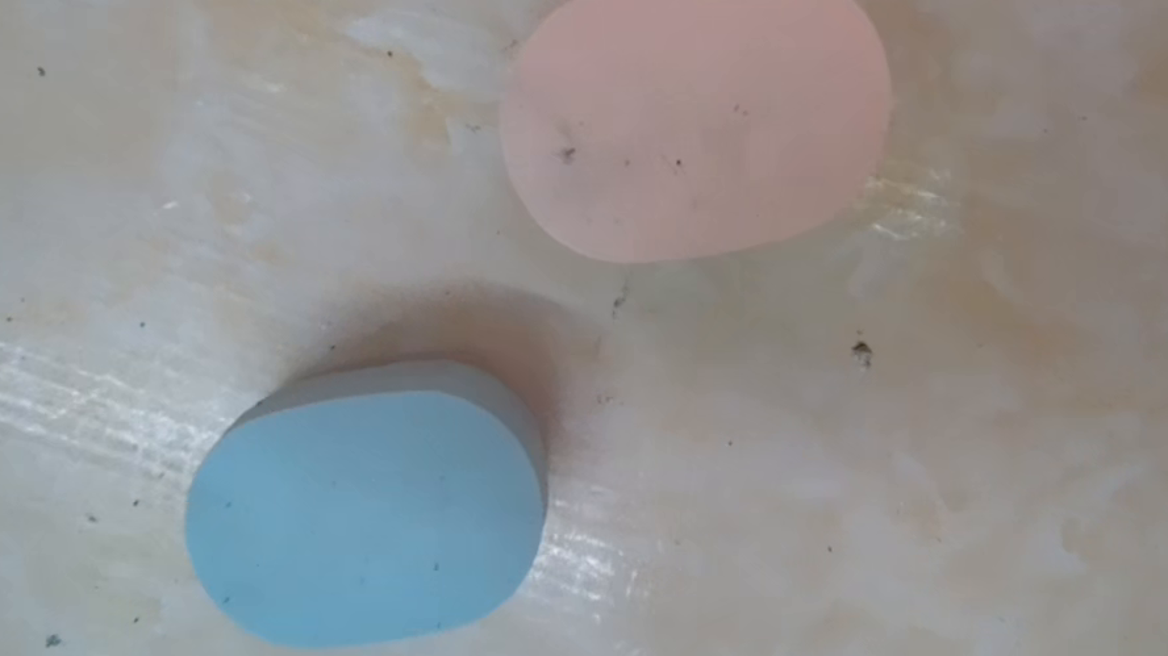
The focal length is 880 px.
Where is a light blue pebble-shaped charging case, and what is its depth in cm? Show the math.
Pixel: (365, 502)
Opposite edges: (185, 536), (545, 477)
Apparent size = sqrt((545 - 185)**2 + (536 - 477)**2) = 365 px
Actual size ~ 6.0 cm
Depth = focal length * actual size / apparent size = 880 * 6.0 / 365 = 14.5 cm
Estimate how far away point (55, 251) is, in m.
0.161
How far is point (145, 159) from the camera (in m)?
0.158
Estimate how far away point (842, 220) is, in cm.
16.0
